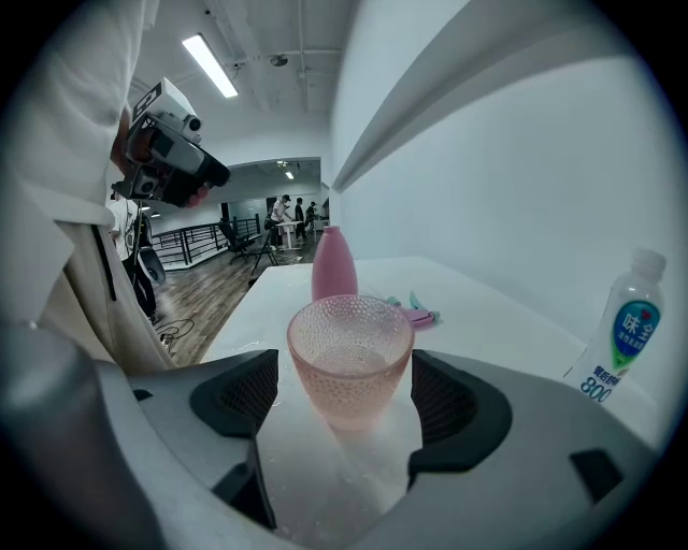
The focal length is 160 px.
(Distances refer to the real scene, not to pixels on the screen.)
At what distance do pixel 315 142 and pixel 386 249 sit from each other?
10.733 feet

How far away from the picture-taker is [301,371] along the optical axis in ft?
0.278

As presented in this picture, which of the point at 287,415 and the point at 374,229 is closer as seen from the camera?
the point at 287,415

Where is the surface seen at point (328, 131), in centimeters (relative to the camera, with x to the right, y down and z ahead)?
(-27.9, -306.3, 285.8)

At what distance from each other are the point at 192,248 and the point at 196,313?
10.562 ft

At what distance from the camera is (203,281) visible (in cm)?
255.3

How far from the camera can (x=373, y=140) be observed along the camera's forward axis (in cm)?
101.0

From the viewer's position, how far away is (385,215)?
1.134 meters

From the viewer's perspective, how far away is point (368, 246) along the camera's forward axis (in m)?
1.614

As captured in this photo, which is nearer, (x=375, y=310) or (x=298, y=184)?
(x=375, y=310)

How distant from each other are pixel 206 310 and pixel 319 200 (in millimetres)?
4443

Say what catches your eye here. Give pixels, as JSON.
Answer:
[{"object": "pink cup", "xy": [350, 360]}]

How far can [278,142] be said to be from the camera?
2.778 metres

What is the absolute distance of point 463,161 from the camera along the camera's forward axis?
41.0 cm

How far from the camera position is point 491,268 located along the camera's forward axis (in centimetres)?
37.4

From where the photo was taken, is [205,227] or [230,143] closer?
[230,143]

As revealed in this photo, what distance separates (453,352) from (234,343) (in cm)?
31.6

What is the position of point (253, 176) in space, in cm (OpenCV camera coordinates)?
(-276.1, -304.3, 431.7)
